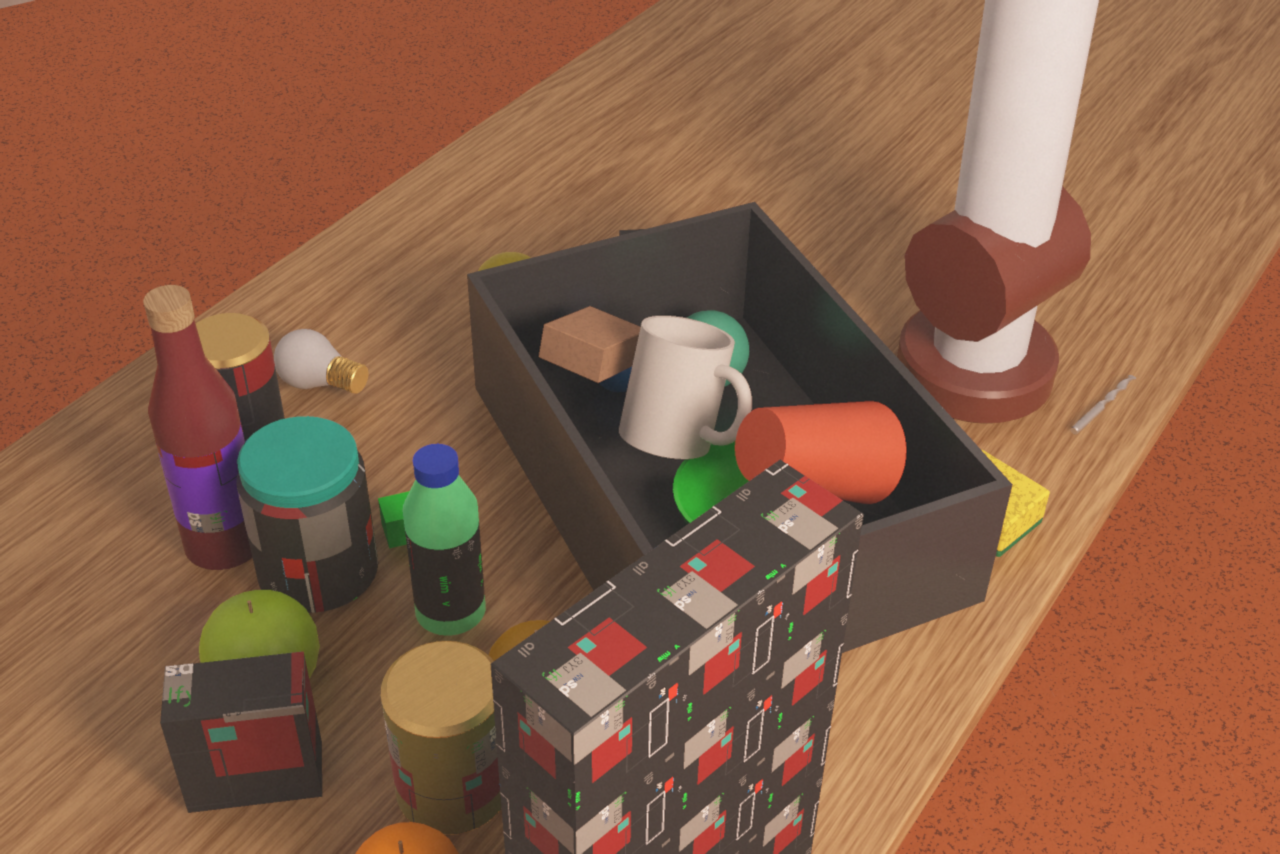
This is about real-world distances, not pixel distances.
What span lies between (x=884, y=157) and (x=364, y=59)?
1975 millimetres

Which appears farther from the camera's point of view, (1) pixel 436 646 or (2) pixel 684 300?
(2) pixel 684 300

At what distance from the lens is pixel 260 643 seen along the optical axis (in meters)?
1.023

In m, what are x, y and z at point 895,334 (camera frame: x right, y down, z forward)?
(0.228, -0.082, 1.386)

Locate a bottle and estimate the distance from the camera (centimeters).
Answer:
(443,544), 105.6 centimeters

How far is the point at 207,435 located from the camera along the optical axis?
1078 millimetres

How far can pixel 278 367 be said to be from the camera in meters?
1.294

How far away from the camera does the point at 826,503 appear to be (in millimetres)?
786

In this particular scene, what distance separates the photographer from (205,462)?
42.98 inches

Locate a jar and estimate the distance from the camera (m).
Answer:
[308, 512], 1.062 m

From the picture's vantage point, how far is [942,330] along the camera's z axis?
1.268 metres

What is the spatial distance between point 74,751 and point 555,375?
497 mm

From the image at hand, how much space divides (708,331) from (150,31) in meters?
2.585

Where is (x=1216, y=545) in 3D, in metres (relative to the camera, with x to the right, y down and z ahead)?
(0.844, 0.173, 2.276)

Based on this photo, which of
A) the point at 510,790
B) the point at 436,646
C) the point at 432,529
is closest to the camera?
the point at 510,790

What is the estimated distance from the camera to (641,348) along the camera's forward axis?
117.0cm

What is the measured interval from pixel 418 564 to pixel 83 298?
71.82 inches

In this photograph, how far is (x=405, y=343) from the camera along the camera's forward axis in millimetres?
1367

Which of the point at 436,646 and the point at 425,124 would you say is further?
the point at 425,124
